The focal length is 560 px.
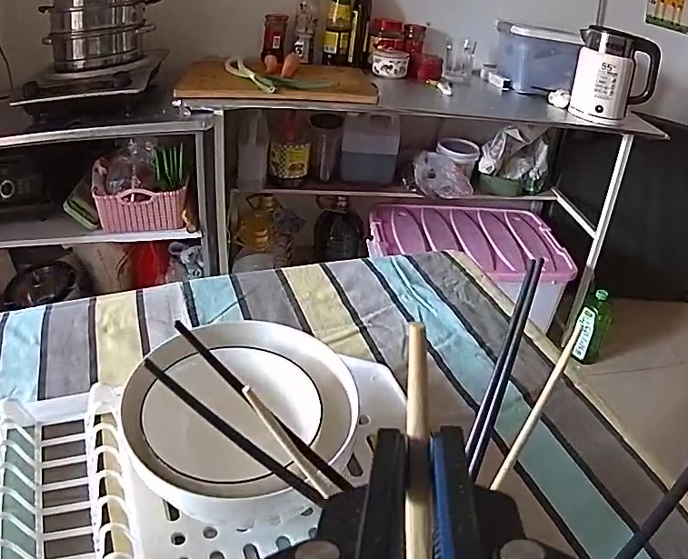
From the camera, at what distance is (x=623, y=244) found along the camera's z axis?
5.770 ft

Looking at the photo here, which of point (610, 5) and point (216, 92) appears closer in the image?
point (216, 92)

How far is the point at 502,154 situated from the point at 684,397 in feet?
3.04

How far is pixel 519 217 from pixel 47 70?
1.37 metres

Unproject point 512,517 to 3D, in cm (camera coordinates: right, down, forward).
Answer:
(2.8, 4.0, 8.5)

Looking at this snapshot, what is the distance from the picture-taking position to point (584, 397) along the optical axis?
46.8 cm

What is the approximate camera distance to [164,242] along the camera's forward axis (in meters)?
1.47

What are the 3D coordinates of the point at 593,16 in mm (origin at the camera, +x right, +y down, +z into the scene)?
(764, -846, 1503)

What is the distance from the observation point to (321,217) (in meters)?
1.69

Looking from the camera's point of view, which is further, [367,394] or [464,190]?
[464,190]

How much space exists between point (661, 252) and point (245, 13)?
159.9cm

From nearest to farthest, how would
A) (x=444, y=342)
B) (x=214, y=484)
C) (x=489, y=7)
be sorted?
(x=214, y=484), (x=444, y=342), (x=489, y=7)

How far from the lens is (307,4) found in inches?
54.93

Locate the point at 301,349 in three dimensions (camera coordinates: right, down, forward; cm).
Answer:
(-3.0, 4.9, 38.8)

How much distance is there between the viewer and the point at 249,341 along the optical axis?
1.293ft

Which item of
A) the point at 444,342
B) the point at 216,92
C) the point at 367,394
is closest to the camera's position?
the point at 367,394

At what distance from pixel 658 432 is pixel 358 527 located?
1555mm

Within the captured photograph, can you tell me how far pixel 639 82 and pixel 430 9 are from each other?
24.40 inches

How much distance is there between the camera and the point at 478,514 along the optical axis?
0.09 metres

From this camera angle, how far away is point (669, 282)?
186.1 centimetres

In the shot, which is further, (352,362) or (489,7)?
(489,7)

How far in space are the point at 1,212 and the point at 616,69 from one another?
5.061ft

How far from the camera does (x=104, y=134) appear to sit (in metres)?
1.06
